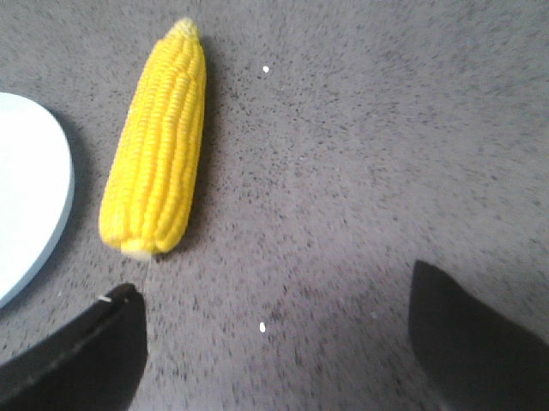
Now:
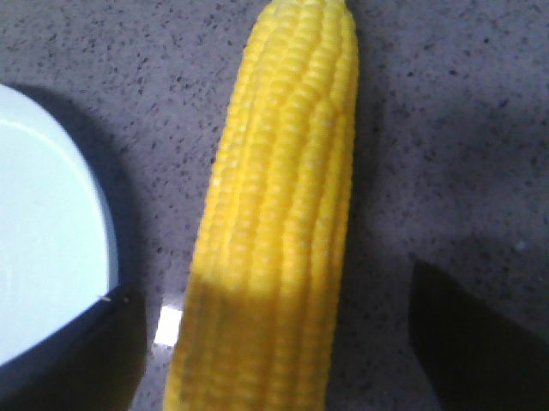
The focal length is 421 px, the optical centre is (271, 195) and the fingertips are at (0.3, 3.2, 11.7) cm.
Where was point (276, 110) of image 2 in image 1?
[160, 75]
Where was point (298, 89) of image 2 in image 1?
[171, 67]
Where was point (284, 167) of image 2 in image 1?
[163, 96]
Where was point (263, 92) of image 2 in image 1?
[154, 70]
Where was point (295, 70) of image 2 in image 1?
[169, 60]
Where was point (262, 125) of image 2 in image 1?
[153, 81]
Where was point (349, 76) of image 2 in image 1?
[198, 67]
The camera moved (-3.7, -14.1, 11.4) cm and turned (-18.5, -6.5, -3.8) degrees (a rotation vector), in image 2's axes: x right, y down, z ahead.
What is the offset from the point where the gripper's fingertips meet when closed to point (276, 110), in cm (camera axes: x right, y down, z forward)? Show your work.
Same point in image 1: (160, 75)
Lens distortion: small
Without the rotation = (160, 75) rotated by (18.5, 6.5, 3.8) degrees = (210, -95)
Disparity in y = -95 − 110 = -205 px
Pixels from centre = -95 − 195 = -290 px
Depth = (focal length × move down − pixels from centre × move ahead) / disparity = (421 × (-14.1) − (-290) × 11.4) / (-205) = (-5936.1 − (-3306)) / (-205) = -2630.1 / (-205) = 12.8 cm
Right of the camera = (x − centre x) × depth / focal length = (276 − 271) × 12.8 / 421 = 0.2 cm
Down from the camera = (y − centre y) × depth / focal length = (110 − 195) × 12.8 / 421 = -2.6 cm
From the fingertips = (right, down, depth) − fingertips = (0.2, -2.6, 12.8) − (0.3, 3.2, 11.7) = (-0.1, -5.8, 1.1) cm
Would closing now pinch that exact spot? no
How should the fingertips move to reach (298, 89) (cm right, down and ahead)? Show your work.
Same point in image 1: (171, 67)
Lens distortion: small
Without the rotation = (171, 67) rotated by (18.5, 6.5, 3.8) degrees = (223, -106)
Disparity in y = -106 − 89 = -195 px
Pixels from centre = -106 − 195 = -301 px
Depth = (focal length × move down − pixels from centre × move ahead) / disparity = (421 × (-14.1) − (-301) × 11.4) / (-195) = (-5936.1 − (-3431.4)) / (-195) = -2504.7 / (-195) = 12.8 cm
Right of the camera = (x − centre x) × depth / focal length = (298 − 271) × 12.8 / 421 = 0.8 cm
Down from the camera = (y − centre y) × depth / focal length = (89 − 195) × 12.8 / 421 = -3.2 cm
From the fingertips = (right, down, depth) − fingertips = (0.8, -3.2, 12.8) − (0.3, 3.2, 11.7) = (0.5, -6.4, 1.1) cm
Would closing now pinch that exact spot? no
